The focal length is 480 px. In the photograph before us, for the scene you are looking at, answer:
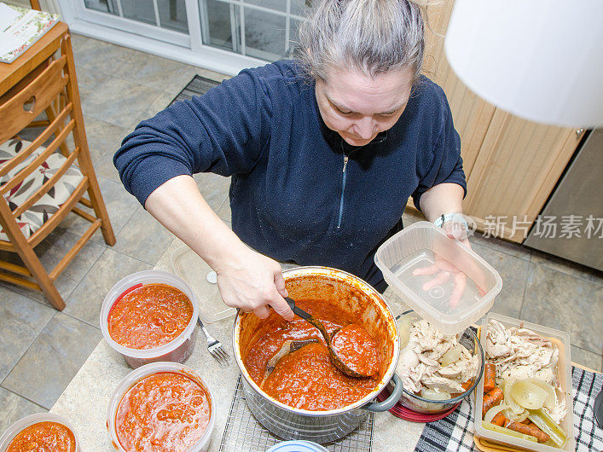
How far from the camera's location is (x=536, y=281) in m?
2.51

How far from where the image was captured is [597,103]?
1.48ft

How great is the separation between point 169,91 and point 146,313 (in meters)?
2.47

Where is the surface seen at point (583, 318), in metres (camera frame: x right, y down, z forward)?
(1.41, 0.46, 2.39)

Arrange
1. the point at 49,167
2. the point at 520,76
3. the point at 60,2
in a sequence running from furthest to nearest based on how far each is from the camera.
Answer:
the point at 60,2, the point at 49,167, the point at 520,76

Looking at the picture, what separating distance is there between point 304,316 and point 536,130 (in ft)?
5.22

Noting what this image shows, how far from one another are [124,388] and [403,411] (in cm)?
58

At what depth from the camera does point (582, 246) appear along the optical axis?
7.87ft

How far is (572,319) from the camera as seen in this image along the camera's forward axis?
93.8 inches

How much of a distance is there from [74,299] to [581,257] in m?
2.55

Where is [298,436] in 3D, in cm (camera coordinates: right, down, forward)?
(-1, 41, 93)

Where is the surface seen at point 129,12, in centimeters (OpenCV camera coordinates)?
(-127, -157, 350)

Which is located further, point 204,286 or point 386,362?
point 204,286

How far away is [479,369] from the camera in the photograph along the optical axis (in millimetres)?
1035

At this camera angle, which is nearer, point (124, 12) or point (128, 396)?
point (128, 396)

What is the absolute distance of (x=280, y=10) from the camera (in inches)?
120

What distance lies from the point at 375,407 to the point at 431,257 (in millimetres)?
447

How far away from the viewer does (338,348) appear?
3.29 ft

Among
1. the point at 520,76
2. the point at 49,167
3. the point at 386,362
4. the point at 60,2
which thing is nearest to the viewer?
the point at 520,76

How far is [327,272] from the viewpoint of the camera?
101 centimetres

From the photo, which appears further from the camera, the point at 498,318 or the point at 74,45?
the point at 74,45

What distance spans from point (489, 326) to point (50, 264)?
2115mm

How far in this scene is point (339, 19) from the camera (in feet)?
3.03
